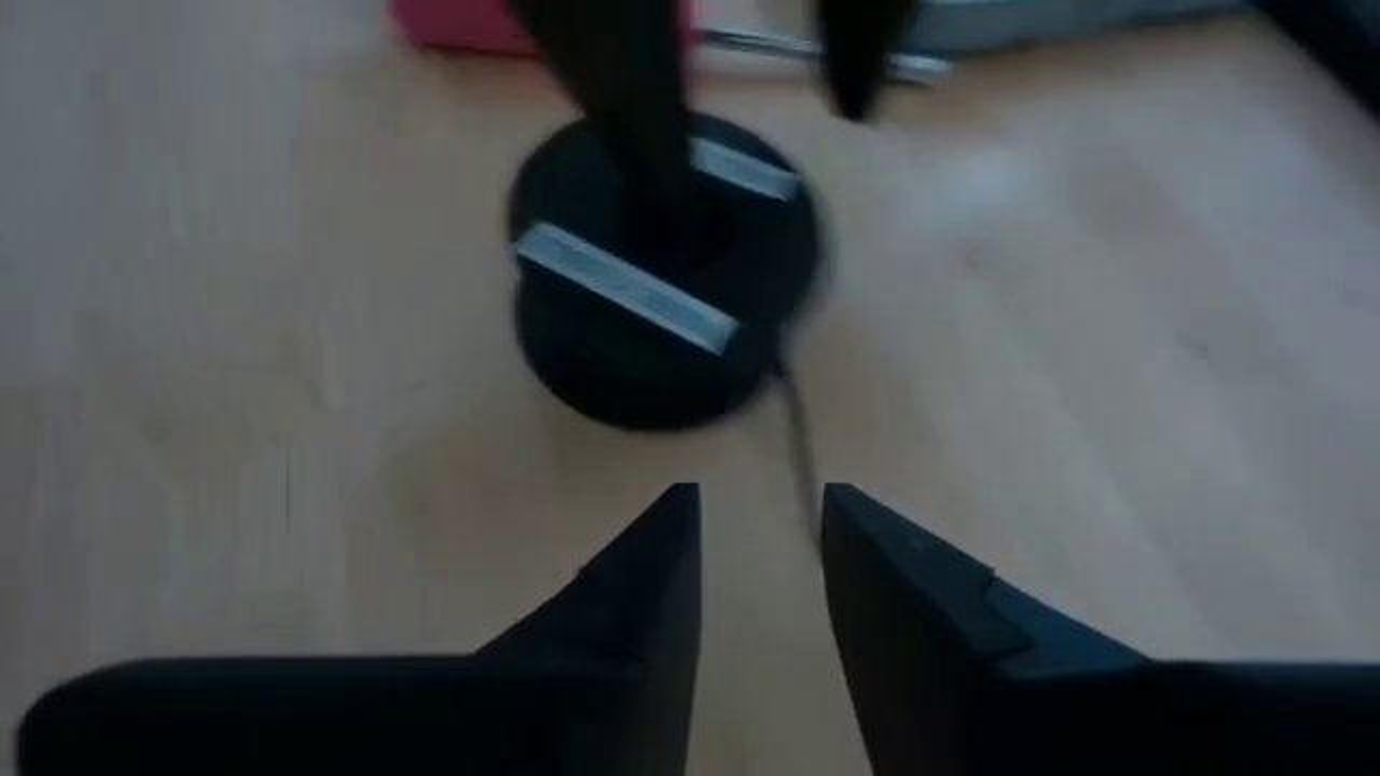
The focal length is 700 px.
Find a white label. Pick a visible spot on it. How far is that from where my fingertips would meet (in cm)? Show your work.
Where the fingertips would meet: at (760, 510), depth ≈ 10.9 cm
White label: at (548, 246), depth ≈ 13.8 cm
Forward = object depth − fingertip depth = 13.8 − 10.9 = 2.9 cm
Right of the fingertips ≈ -3.9 cm
Down from the fingertips ≈ -4.7 cm
Straight-line distance = √(forward² + right² + down²) = √(2.9² + (-3.9)² + (-4.7)²) = 6.8 cm
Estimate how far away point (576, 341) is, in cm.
14.1
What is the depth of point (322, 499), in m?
0.14
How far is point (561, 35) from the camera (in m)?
0.11
